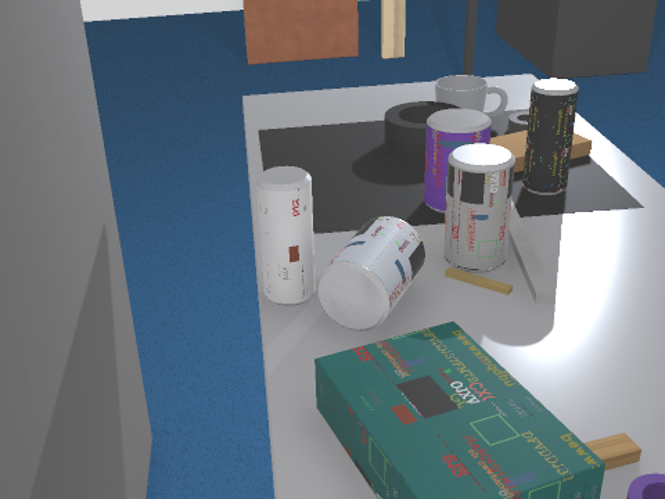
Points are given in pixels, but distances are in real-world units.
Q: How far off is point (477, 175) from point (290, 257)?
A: about 20 centimetres
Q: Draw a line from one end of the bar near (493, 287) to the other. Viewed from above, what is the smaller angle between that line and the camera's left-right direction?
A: about 34°
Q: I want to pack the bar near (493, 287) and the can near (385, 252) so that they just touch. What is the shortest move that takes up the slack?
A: about 4 centimetres
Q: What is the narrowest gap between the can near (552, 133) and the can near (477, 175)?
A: about 15 centimetres
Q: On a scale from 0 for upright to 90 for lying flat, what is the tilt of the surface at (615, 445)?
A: about 90°
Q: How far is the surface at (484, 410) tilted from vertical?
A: about 90°
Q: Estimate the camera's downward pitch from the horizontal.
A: about 29°
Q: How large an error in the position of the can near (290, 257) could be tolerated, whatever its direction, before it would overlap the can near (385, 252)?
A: about 2 centimetres
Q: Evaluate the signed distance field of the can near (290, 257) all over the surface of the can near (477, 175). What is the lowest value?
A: about 15 centimetres
